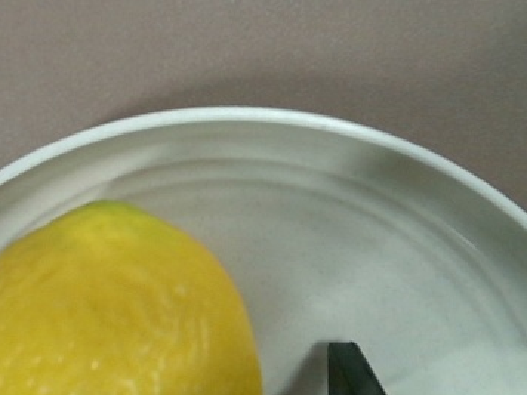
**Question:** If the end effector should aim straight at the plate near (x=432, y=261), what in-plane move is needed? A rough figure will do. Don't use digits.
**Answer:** right seven centimetres and up four centimetres

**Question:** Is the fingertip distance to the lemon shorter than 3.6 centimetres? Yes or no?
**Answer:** no

